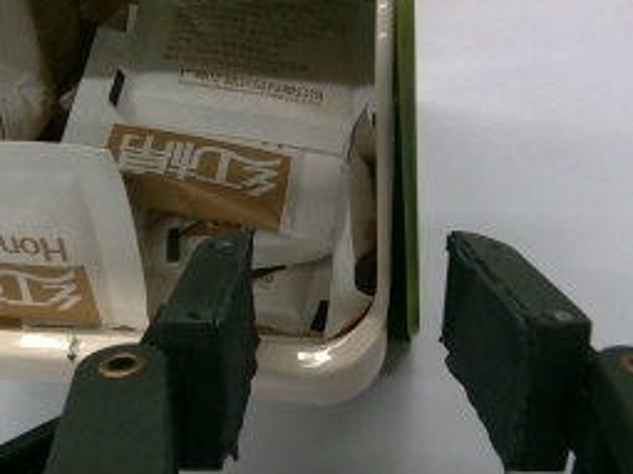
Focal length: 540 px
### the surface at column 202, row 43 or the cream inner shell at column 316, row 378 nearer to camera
The cream inner shell at column 316, row 378.

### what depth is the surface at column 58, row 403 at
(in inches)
~6.9 in.

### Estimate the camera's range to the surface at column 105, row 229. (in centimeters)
~10.6 cm.

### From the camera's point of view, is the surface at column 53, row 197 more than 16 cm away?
No.

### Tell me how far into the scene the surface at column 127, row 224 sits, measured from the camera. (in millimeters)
~105 mm.

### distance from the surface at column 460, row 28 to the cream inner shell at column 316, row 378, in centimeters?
~23.4 cm.

